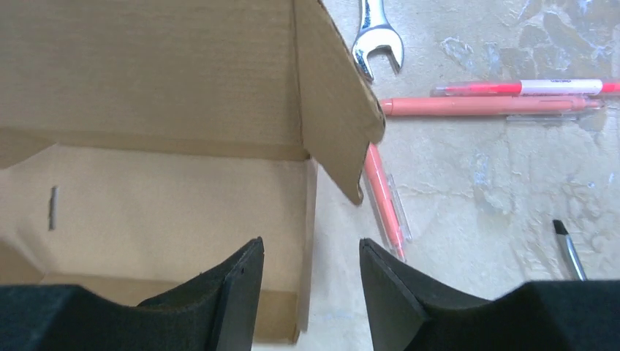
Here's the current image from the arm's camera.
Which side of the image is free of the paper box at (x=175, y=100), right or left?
right
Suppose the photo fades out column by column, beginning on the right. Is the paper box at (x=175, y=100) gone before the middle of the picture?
no
